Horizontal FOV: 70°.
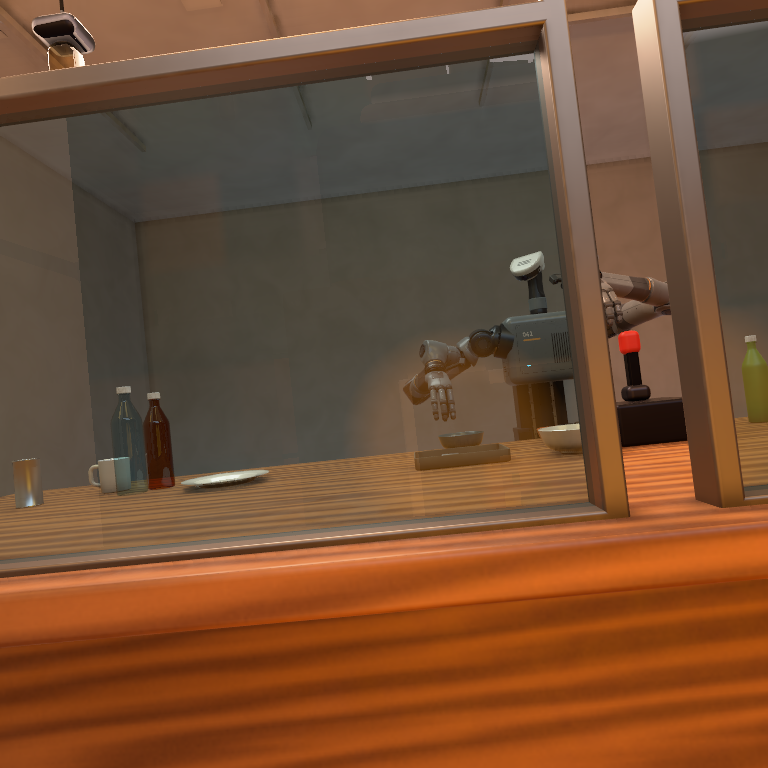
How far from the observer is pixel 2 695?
684mm

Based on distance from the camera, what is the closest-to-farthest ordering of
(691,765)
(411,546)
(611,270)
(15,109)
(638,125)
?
(411,546) < (691,765) < (15,109) < (638,125) < (611,270)

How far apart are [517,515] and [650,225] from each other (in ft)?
17.189

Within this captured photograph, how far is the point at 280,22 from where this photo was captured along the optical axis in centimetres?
283.2

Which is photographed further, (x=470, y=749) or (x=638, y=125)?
(x=638, y=125)

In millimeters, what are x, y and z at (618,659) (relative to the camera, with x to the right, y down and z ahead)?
(279, 328, 647)

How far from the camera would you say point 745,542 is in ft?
1.798

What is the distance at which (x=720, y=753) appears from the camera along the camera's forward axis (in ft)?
2.091

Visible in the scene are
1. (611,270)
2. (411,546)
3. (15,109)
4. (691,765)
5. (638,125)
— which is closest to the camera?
(411,546)

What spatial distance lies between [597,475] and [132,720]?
64.3cm

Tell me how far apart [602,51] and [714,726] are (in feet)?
12.521

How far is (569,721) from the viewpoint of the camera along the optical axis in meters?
0.647

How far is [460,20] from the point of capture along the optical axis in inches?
25.71

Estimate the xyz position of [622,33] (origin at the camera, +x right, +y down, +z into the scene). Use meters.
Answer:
(1.416, -2.081, 3.226)

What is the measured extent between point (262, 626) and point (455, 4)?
319.2 cm

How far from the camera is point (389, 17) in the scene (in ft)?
9.455

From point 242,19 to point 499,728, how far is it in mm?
3237

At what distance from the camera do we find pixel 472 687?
25.77 inches

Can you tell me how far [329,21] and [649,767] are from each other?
3.299 meters

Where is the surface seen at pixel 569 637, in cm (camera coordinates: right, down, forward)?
(22.2, 30.4, 65.1)

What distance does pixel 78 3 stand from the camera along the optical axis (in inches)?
101.00

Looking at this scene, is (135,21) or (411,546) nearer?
(411,546)

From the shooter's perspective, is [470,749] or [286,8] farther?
[286,8]
